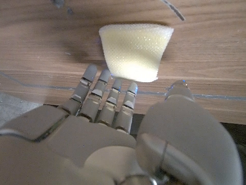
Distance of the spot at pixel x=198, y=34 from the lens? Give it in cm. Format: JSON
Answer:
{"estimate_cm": 13.2}
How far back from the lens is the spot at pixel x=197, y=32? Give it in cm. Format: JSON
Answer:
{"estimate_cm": 13.0}
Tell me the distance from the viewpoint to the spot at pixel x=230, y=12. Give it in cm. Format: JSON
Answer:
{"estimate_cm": 11.1}
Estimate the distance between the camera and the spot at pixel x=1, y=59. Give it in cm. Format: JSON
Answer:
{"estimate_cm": 20.6}
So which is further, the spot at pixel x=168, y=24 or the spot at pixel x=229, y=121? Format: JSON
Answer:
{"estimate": "spot at pixel x=229, y=121"}
